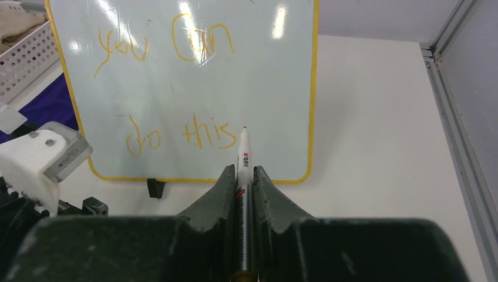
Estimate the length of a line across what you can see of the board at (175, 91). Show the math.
Real size ~ 34.3 cm
Edges: (70, 91), (313, 91)
Size in pixels = 313 - 70 = 243 px
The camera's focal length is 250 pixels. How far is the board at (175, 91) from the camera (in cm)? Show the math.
Distance = focal length * real size / size in pixels = 250 * 34.3 / 243 = 35.3 cm
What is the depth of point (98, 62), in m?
0.351
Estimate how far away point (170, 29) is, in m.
0.338
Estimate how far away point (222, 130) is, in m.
0.368
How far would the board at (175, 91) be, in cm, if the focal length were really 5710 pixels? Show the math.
Distance = focal length * real size / size in pixels = 5710 * 34.3 / 243 = 806.0 cm
